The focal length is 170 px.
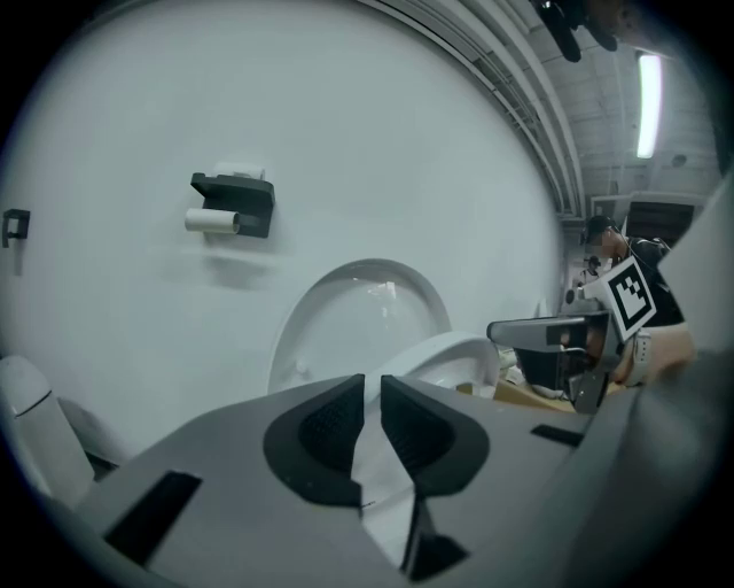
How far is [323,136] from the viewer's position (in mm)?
367

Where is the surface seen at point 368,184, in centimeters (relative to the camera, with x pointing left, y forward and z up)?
(0.1, 44.4, 31.0)

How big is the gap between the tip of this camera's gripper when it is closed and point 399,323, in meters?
0.21

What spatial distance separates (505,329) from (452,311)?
55.4cm

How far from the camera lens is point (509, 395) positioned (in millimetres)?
445

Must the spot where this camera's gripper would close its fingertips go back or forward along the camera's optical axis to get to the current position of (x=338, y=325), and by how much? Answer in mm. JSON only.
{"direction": "forward", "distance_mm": 147}

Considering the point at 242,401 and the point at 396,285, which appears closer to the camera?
the point at 396,285

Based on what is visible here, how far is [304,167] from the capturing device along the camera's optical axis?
0.36 m

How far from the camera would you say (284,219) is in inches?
14.54

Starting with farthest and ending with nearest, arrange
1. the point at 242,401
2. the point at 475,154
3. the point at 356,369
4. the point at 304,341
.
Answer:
the point at 475,154 → the point at 242,401 → the point at 356,369 → the point at 304,341

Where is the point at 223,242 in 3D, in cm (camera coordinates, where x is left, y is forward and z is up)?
(33.1, 31.6, 11.5)

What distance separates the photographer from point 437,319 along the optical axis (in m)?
0.34

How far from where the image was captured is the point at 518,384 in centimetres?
46.9

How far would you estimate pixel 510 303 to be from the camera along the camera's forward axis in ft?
3.08

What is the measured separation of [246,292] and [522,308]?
1.63 metres

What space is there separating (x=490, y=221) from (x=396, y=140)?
58.9 centimetres

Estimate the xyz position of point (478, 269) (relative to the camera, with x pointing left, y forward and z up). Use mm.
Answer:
(-499, 709, 110)

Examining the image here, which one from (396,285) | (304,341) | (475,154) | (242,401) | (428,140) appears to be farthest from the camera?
(475,154)

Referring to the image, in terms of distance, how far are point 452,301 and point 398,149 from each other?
583 mm

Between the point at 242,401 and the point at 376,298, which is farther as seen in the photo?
the point at 242,401

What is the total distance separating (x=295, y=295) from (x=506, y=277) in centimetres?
108.5

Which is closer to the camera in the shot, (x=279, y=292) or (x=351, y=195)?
(x=279, y=292)

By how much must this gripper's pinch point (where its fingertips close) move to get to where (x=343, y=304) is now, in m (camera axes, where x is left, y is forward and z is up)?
(0.047, 0.152, 0.036)

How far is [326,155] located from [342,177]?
7.5cm

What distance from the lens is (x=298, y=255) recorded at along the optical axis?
39.6cm

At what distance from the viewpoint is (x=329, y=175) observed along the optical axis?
39.5cm

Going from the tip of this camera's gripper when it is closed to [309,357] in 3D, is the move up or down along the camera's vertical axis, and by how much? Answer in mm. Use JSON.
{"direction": "down", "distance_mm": 38}
